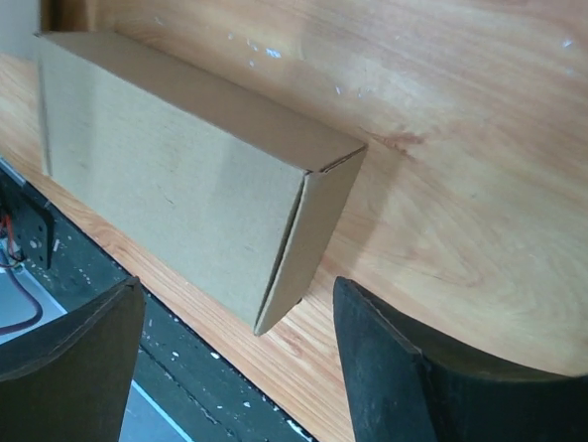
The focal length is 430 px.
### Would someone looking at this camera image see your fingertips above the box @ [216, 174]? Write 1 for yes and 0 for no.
0.

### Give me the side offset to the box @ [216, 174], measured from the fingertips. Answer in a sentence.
In the left-right direction, the box @ [216, 174] is displaced from the claw by 0.003 m to the left.

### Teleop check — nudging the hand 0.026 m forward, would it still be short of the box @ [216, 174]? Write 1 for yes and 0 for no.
1

